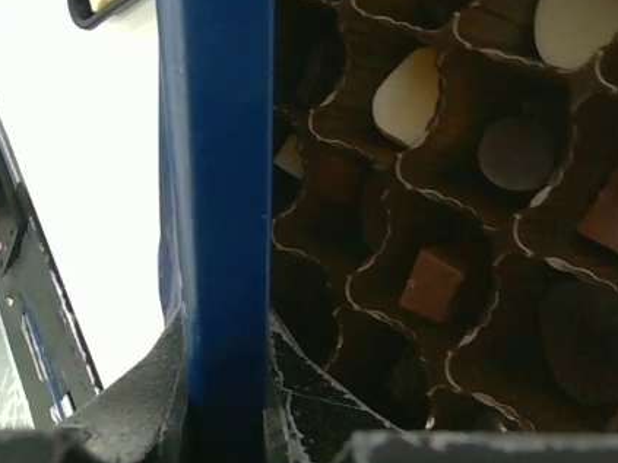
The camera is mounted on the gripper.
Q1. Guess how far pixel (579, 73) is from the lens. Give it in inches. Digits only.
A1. 6.4

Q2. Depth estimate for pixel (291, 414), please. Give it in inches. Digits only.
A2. 3.2

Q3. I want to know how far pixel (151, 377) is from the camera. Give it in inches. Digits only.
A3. 3.7

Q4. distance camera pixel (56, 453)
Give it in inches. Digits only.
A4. 1.3

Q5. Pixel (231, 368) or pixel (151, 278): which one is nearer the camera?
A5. pixel (231, 368)

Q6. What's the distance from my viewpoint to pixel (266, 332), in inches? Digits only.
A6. 3.3

